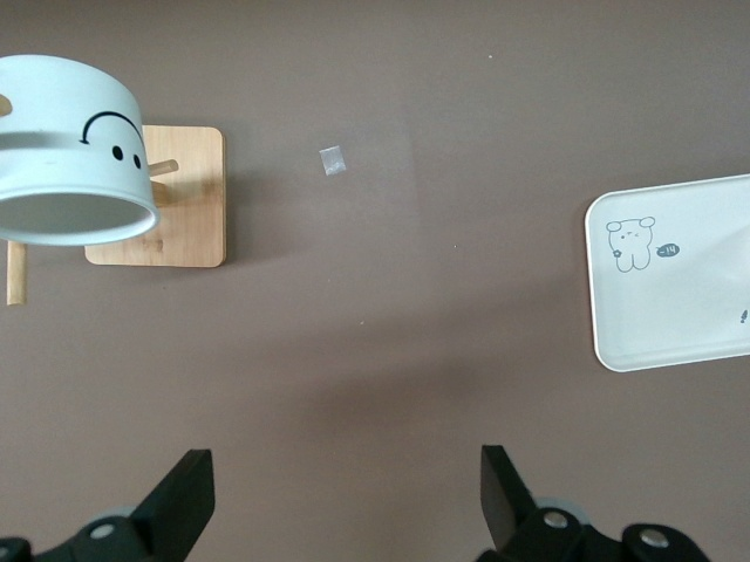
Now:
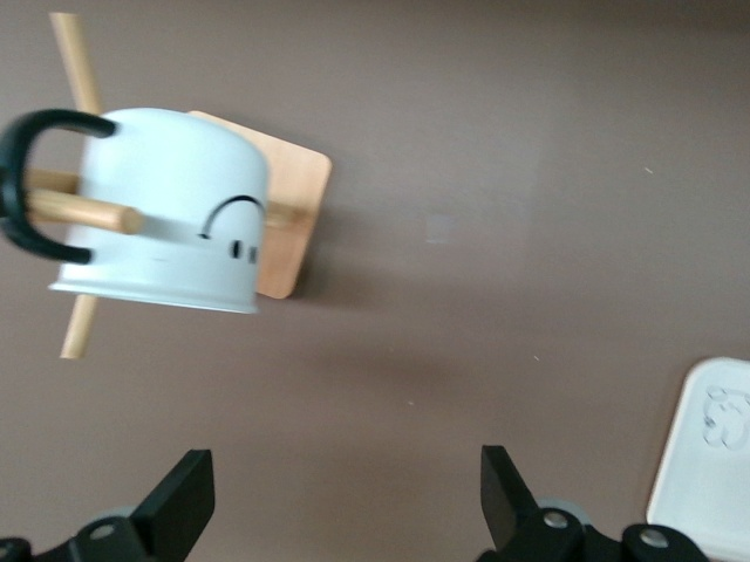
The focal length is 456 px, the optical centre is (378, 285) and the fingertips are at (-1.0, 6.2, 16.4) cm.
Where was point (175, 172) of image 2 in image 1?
[43, 96]
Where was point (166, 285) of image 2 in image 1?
[64, 181]
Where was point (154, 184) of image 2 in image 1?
[27, 107]
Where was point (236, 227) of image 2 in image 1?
[112, 135]
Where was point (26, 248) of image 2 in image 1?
out of view
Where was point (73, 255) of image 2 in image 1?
out of view
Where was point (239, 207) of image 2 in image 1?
[110, 120]
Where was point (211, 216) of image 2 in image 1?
[85, 126]
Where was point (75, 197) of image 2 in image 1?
out of view
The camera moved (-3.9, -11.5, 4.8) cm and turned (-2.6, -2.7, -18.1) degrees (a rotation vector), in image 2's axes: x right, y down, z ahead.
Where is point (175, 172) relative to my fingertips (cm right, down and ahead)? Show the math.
Same point in image 1: (43, 96)
Lens distortion: small
With the camera's turn undone = (43, 96) rotated by (2.6, 2.7, 18.1) degrees = (144, -14)
Parallax in y = -14 − 172 = -186 px
Pixels from centre = -14 − 285 = -299 px
Depth = (focal length × move down − pixels from centre × move ahead) / parallax = (456 × (-11.5) − (-299) × 4.8) / (-186) = (-5244 − (-1435.2)) / (-186) = -3808.8 / (-186) = 20.5 cm
Right of the camera = (x − centre x) × depth / focal length = (175 − 378) × 20.5 / 456 = -9.1 cm
Down from the camera = (y − centre y) × depth / focal length = (172 − 285) × 20.5 / 456 = -5.1 cm
From the fingertips = (right, down, depth) − fingertips = (-9.1, -5.1, 20.5) − (-1.0, 6.2, 16.4) = (-8.1, -11.3, 4.1) cm
Would the fingertips close on that exact spot? no
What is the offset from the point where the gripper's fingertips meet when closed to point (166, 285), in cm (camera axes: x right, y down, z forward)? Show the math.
Same point in image 1: (64, 181)
Lens distortion: small
With the camera's turn undone = (64, 181) rotated by (2.6, 2.7, 18.1) degrees = (140, 74)
Parallax in y = 74 − 285 = -211 px
Pixels from centre = 74 − 285 = -211 px
Depth = (focal length × move down − pixels from centre × move ahead) / parallax = (456 × (-11.5) − (-211) × 4.8) / (-211) = (-5244 − (-1012.8)) / (-211) = -4231.2 / (-211) = 20.1 cm
Right of the camera = (x − centre x) × depth / focal length = (166 − 378) × 20.1 / 456 = -9.3 cm
Down from the camera = (y − centre y) × depth / focal length = (285 − 285) × 20.1 / 456 = 0.0 cm
From the fingertips = (right, down, depth) − fingertips = (-9.3, 0.0, 20.1) − (-1.0, 6.2, 16.4) = (-8.3, -6.2, 3.7) cm
Would the fingertips close on that exact spot? no
